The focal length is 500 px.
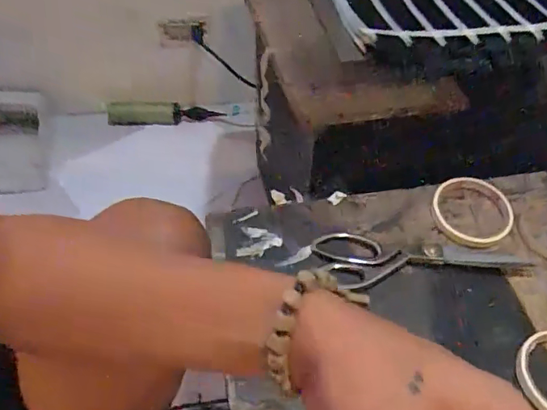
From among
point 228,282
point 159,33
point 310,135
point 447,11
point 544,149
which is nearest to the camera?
point 228,282

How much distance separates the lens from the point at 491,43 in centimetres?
50.9

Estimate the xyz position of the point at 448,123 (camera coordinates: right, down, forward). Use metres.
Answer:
(0.223, -0.105, 0.625)

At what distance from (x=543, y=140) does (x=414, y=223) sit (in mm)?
221

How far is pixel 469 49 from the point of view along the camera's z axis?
1.696 ft

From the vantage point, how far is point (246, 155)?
4.191 ft

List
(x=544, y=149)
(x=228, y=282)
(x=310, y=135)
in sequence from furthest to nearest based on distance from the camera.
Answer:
1. (x=310, y=135)
2. (x=544, y=149)
3. (x=228, y=282)

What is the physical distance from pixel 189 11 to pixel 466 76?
657mm

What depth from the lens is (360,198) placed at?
585mm

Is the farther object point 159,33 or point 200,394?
point 159,33

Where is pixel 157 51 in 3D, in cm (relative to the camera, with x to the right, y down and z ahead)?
(-27.0, -36.0, 116.7)

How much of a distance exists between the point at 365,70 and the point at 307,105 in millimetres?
133

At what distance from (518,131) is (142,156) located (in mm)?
953

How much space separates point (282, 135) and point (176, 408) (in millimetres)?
468

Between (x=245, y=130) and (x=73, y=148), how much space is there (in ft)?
1.334

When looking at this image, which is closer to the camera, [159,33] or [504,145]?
[504,145]

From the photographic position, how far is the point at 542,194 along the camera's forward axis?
591 millimetres

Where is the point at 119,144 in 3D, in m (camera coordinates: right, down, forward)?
(-0.381, -0.149, 1.237)

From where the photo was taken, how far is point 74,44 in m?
1.148

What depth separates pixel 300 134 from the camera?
0.791 metres

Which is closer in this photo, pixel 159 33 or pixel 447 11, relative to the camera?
pixel 447 11

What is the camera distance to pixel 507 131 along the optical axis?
622mm

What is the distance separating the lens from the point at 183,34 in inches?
43.01
